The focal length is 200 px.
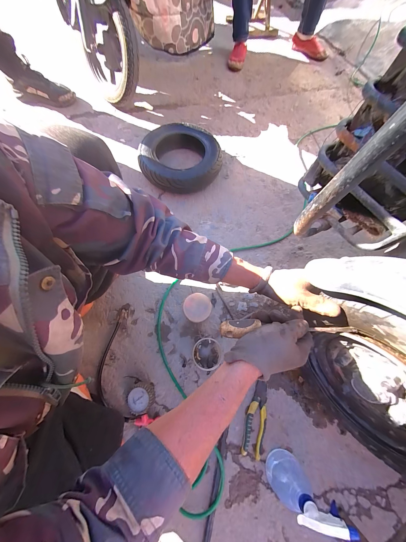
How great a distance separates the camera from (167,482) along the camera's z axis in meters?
0.210

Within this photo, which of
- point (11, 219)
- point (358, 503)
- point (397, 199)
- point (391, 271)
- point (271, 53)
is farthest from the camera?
point (271, 53)

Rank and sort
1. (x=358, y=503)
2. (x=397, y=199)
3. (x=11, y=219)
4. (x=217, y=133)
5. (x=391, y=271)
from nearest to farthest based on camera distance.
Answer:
(x=11, y=219) < (x=391, y=271) < (x=397, y=199) < (x=358, y=503) < (x=217, y=133)

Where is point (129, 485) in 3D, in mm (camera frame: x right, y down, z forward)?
(-76, 223, 205)

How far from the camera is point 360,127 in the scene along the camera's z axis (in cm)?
33.3

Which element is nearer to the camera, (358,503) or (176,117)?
(358,503)

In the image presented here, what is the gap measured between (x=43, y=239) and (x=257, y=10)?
1.796 m

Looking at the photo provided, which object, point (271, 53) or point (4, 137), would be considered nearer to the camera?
point (4, 137)

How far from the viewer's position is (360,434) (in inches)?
14.84

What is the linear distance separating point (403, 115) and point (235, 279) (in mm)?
286

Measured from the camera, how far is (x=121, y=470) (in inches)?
8.57

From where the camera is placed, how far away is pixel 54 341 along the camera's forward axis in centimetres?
19.3

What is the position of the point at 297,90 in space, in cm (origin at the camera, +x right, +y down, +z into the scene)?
(49.3, -94.2, 102.5)

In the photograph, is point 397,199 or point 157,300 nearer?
point 397,199

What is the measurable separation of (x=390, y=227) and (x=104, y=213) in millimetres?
442

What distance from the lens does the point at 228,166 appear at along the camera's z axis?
33.80 inches

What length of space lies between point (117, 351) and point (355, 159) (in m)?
0.668

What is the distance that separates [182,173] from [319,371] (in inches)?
29.24

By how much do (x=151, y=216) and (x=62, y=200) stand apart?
13.3cm

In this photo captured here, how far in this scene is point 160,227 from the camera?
341mm

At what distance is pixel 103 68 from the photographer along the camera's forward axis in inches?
33.62

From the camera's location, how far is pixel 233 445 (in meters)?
0.512

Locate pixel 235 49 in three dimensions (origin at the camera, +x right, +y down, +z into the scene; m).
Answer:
(0.168, -1.135, 1.004)
